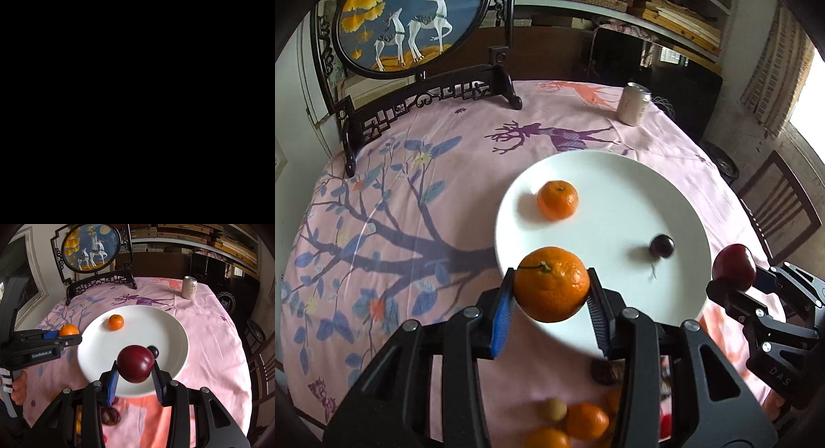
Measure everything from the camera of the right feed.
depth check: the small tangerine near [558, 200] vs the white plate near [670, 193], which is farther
The white plate.
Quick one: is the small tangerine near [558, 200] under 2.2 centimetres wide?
No.
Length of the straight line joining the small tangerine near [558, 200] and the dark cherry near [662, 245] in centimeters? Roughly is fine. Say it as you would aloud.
Thirteen centimetres.
